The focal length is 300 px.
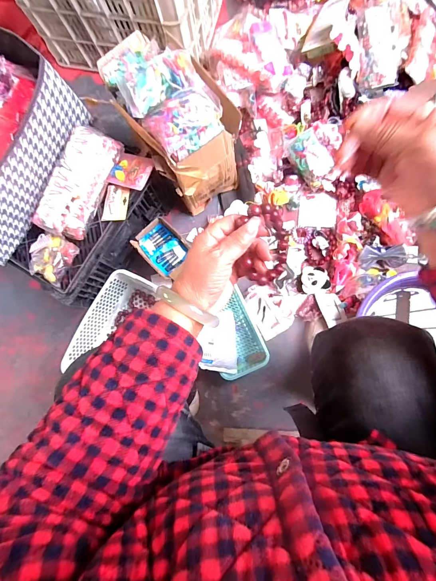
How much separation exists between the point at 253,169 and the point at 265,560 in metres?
0.810

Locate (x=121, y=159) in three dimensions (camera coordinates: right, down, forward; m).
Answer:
(-0.217, -0.294, 0.667)

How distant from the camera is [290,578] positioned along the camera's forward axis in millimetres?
152

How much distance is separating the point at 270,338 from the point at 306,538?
1.900ft

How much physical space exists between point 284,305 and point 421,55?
727 mm

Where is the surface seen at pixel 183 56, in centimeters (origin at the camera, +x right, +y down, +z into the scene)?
(-6.5, -44.3, 56.2)

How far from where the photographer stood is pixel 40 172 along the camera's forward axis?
61.8cm

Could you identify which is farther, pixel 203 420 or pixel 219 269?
pixel 203 420

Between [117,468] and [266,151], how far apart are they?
0.797 meters

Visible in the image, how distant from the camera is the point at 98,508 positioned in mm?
245

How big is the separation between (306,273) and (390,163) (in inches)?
21.30

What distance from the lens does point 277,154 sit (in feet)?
2.658

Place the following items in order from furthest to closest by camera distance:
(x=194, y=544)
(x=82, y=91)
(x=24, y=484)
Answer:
(x=82, y=91)
(x=24, y=484)
(x=194, y=544)

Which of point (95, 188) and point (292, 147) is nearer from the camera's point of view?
point (95, 188)

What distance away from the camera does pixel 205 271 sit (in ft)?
0.941

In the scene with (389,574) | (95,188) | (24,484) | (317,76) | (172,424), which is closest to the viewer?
(389,574)

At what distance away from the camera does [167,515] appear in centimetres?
21.2

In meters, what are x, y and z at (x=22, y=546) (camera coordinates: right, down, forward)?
(-0.128, 0.168, 0.195)

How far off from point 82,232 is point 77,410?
488 mm

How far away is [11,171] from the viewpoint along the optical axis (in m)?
0.542

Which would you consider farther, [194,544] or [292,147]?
[292,147]

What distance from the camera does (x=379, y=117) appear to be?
25.3 centimetres

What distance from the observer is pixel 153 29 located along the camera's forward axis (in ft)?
2.535
